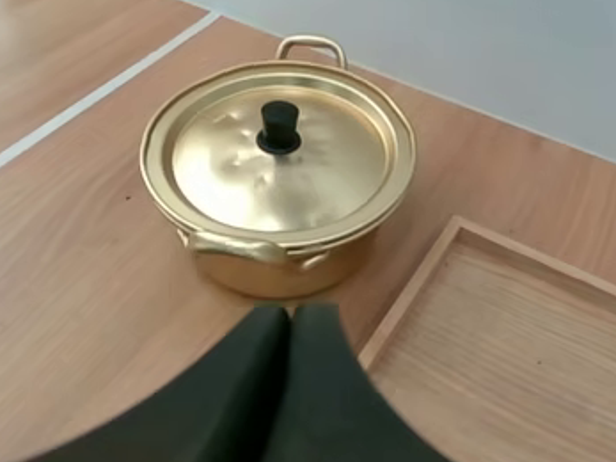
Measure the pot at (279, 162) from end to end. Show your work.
Physical size ≈ 16.7 cm
Edges: (179, 238), (393, 101)
Size in pixels = sqrt((393 - 179)^2 + (238 - 101)^2) = 254 px
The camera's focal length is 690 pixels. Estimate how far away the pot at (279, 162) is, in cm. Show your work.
Depth = focal length * physical size / size in pixels = 690 * 16.7 / 254 = 45.4 cm
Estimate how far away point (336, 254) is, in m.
0.402
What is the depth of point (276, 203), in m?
0.395
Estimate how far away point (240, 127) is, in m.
0.441
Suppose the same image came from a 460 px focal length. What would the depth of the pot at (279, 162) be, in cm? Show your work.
Depth = focal length * physical size / size in pixels = 460 * 16.7 / 254 = 30.2 cm
